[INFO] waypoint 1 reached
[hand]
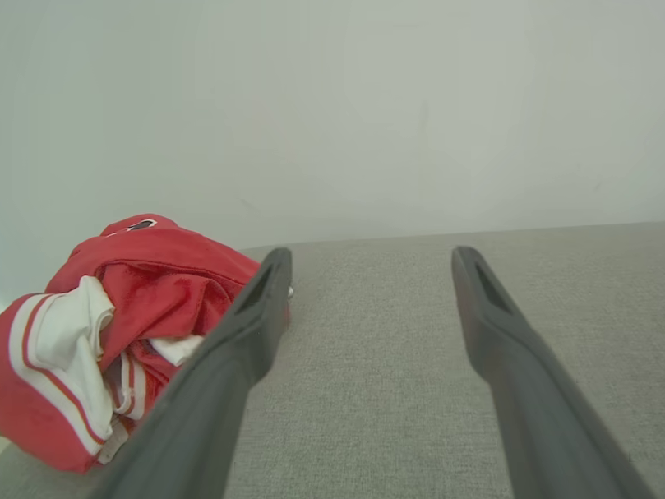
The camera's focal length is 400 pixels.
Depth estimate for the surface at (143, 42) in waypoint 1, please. 24.4 inches
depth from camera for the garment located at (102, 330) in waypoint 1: 10.6 inches
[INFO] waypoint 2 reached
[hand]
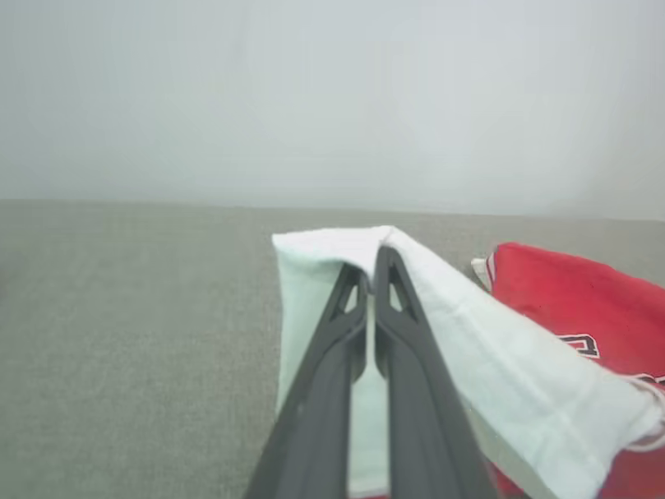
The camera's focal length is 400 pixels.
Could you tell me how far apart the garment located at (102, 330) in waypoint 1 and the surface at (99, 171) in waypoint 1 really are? 21.7 inches
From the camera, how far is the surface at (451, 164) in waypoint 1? 24.5 inches
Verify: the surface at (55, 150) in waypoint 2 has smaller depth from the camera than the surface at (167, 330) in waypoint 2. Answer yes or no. No
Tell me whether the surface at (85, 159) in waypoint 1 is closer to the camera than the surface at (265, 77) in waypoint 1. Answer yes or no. No
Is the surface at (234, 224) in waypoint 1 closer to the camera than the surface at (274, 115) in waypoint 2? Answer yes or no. No
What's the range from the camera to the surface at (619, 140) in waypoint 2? 25.1 inches
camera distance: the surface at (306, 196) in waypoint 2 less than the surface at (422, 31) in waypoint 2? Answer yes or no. No
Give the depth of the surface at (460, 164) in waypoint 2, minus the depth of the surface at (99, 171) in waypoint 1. -4.1 inches
